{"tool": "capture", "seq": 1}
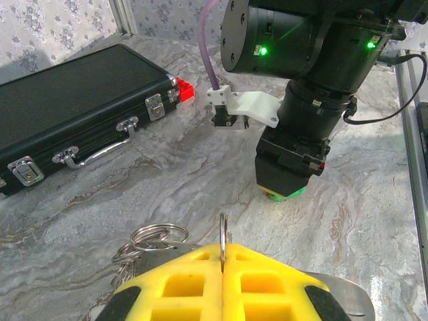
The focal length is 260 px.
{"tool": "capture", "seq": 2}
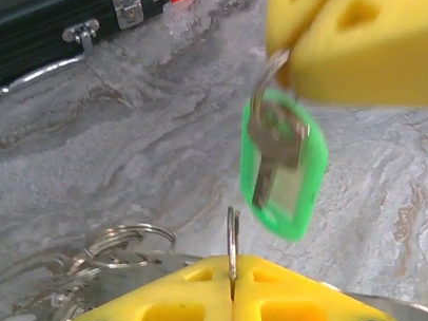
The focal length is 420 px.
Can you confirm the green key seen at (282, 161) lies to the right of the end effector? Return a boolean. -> true
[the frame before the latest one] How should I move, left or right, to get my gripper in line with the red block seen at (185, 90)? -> left
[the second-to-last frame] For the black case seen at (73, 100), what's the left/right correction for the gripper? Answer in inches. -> 8.5 in left
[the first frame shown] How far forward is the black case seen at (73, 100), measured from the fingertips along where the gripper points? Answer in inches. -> approx. 12.3 in
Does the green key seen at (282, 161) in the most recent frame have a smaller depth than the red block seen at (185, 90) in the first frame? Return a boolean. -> true
